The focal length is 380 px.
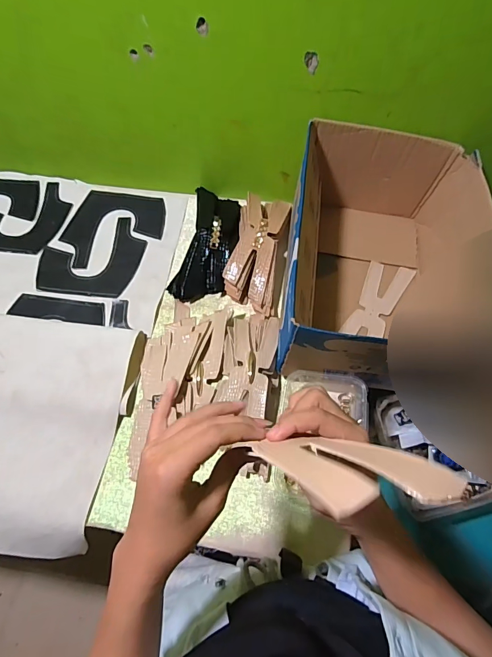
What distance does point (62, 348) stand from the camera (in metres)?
0.623

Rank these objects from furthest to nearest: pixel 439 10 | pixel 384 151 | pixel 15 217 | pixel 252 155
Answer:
pixel 15 217, pixel 252 155, pixel 384 151, pixel 439 10

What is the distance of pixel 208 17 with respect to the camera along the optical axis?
0.506 meters

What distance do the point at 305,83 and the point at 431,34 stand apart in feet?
0.561

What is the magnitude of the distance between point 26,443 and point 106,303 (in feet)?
0.823

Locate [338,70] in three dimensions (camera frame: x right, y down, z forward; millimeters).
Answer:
(130, -358, 523)

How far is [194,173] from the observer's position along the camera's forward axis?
29.48 inches

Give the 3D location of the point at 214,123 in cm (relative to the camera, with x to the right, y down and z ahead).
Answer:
(-5.2, -34.5, 64.5)

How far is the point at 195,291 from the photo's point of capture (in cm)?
66.8

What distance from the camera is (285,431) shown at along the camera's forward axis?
26.7 centimetres

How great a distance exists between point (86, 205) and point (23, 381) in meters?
0.373

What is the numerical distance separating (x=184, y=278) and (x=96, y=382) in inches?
8.56

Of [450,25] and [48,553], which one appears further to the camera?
[48,553]

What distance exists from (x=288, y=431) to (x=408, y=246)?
0.559m

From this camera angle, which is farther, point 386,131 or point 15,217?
point 15,217

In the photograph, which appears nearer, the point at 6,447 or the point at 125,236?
the point at 6,447

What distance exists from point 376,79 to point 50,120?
0.556 metres

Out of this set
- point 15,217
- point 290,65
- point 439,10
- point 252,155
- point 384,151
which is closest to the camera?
point 439,10

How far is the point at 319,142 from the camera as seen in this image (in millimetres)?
617

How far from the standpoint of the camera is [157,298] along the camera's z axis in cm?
68.5

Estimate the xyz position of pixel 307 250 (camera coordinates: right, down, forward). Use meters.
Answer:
(0.088, -0.111, 0.534)

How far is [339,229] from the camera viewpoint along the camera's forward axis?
0.709 m

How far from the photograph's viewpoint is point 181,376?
59.2 cm
